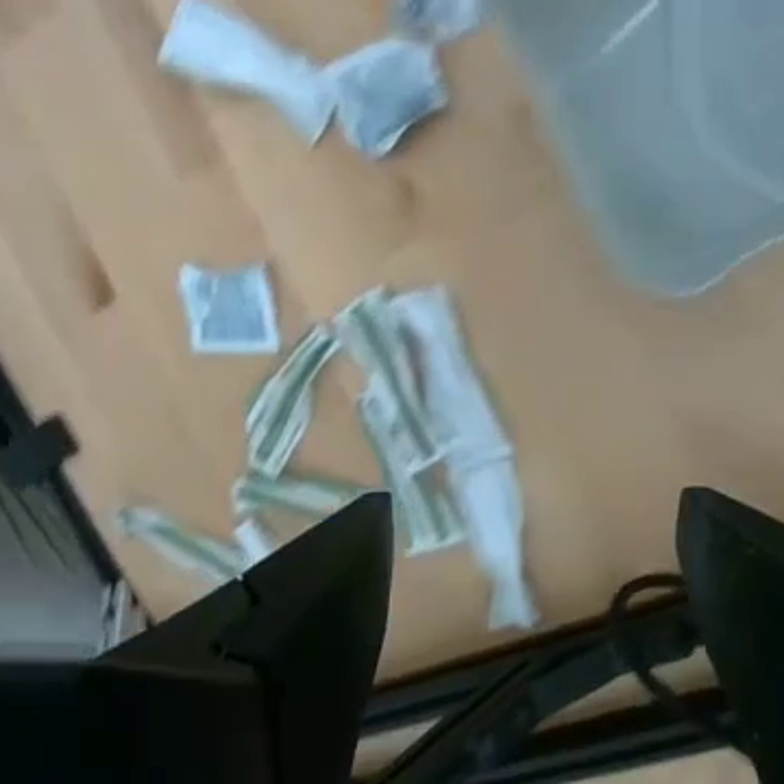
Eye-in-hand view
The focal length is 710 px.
* **forward fingertip travel left to the packets at column 399, row 414:** 0.217 m
* **the packets at column 399, row 414 left/right of gripper:** left
